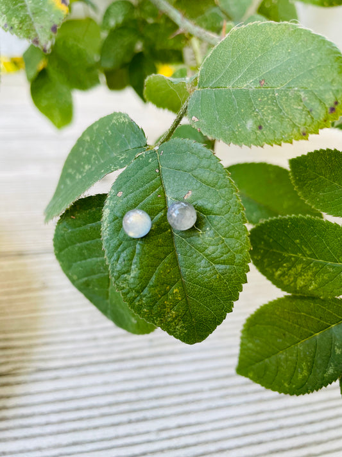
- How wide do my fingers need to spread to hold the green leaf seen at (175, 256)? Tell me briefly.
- About 1.4 inches, judging by the image.
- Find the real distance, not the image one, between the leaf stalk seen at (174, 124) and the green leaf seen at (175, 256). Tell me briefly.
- 1.5 inches
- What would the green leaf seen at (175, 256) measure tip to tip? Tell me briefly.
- 1.9 inches or so.
